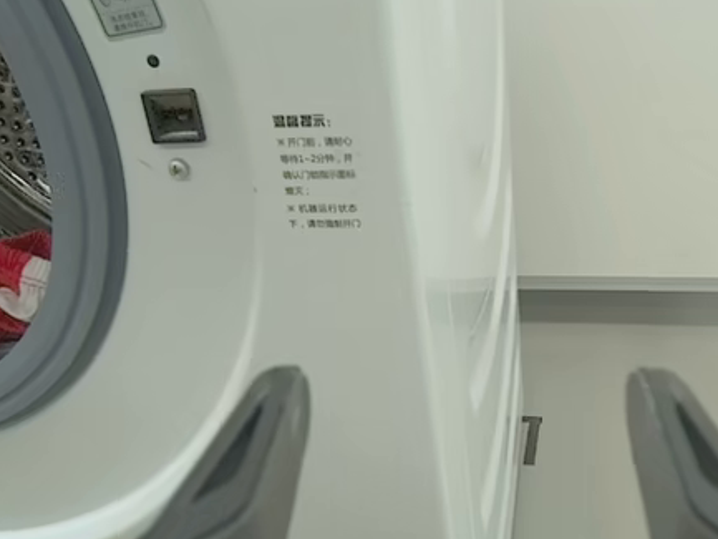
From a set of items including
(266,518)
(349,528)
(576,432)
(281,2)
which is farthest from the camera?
(576,432)

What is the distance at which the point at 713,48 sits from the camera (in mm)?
841

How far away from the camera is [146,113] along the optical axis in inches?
13.49

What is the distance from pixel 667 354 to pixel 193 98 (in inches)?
30.67

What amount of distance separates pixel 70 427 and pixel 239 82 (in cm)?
21.5

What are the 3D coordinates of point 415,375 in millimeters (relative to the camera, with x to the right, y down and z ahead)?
(24, 46, 352)

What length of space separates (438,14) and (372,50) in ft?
0.320

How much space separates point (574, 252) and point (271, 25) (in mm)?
734

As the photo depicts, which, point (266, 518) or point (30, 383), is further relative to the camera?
point (30, 383)

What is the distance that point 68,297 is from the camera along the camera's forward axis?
388 millimetres

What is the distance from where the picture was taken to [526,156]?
94.0 centimetres

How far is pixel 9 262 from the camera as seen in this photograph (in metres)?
0.493

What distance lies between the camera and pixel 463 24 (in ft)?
1.536

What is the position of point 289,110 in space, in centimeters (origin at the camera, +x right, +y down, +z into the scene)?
(-2.5, -5.7, 31.1)

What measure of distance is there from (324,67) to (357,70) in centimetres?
1.2

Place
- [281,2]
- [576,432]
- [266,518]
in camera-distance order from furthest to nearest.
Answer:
[576,432] → [281,2] → [266,518]

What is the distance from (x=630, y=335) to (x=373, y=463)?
2.367 ft

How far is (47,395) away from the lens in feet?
1.367

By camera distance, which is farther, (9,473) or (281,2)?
(9,473)

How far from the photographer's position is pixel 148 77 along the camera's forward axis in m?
0.338

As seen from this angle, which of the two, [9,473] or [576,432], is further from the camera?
[576,432]

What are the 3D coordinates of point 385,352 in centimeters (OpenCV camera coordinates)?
(1.1, 3.6, 35.0)

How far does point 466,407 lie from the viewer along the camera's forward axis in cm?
43.1
